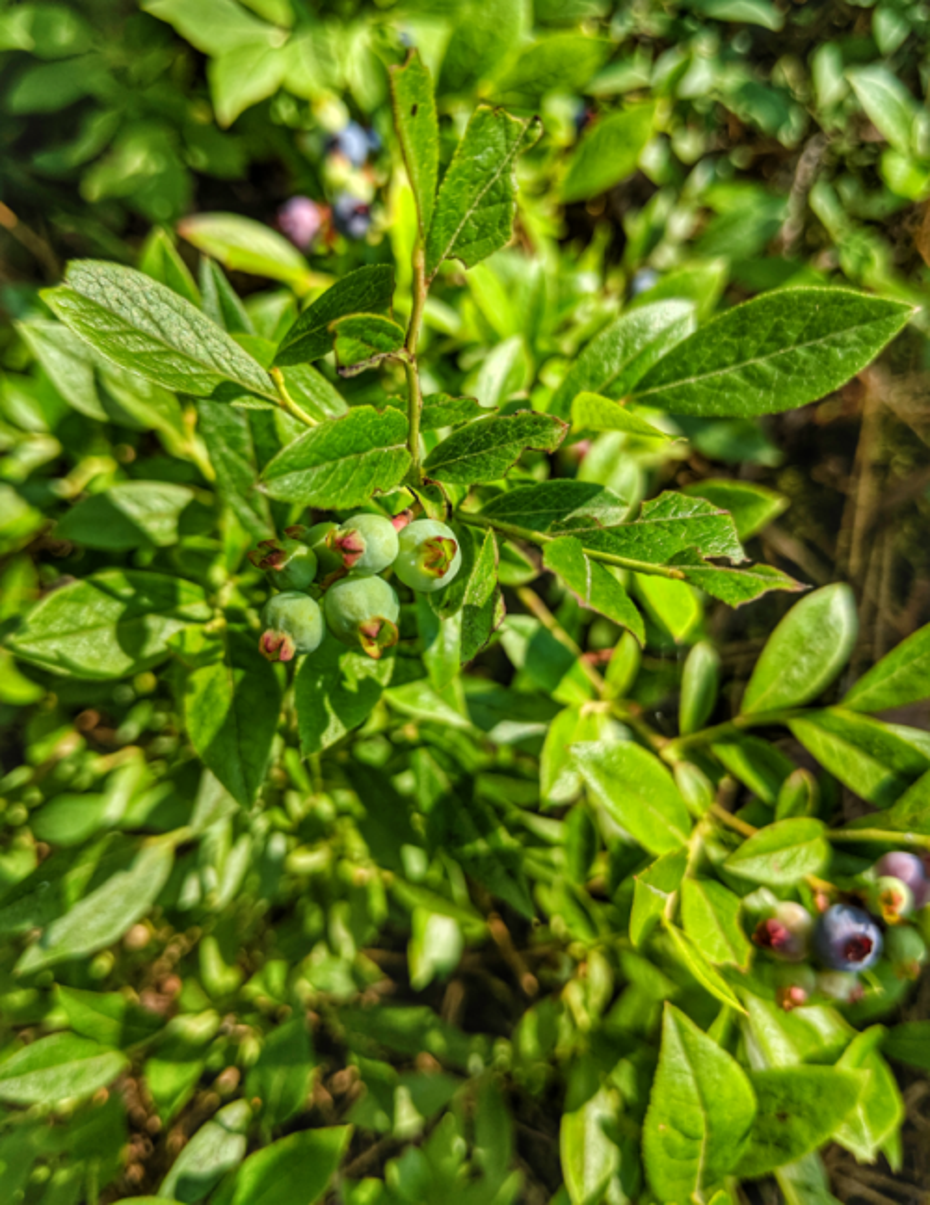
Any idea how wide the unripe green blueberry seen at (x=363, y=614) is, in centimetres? Roughly 1.0 centimetres.
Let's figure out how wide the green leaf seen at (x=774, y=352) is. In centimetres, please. Roughly 1.7 centimetres.
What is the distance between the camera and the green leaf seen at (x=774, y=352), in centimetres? Roughly 14.5 centimetres.
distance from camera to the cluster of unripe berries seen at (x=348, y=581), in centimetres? Roughly 12.2 centimetres.
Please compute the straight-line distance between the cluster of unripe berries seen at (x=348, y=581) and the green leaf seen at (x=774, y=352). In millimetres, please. Roughly 73 millimetres.
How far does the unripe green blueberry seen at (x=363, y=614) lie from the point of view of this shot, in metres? Roughly 0.120 metres.
